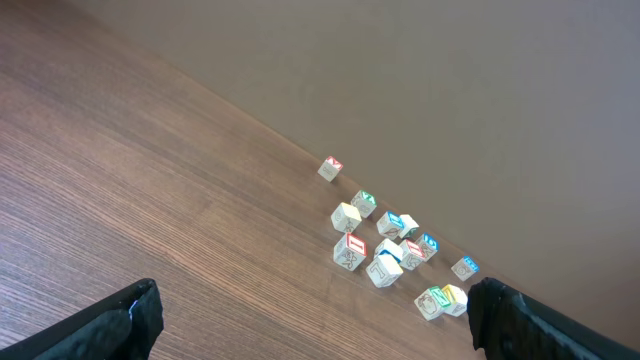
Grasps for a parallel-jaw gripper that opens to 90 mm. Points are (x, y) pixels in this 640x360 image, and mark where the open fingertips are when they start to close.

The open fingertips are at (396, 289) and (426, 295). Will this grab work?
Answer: No

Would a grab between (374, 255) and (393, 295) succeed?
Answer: Yes

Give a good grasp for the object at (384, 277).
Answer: [[367, 255], [397, 295]]

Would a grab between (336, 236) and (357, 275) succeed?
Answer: Yes

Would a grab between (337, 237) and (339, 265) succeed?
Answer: Yes

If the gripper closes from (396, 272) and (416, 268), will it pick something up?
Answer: No

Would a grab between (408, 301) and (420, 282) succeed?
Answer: No

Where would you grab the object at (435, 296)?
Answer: [[418, 290], [442, 323]]

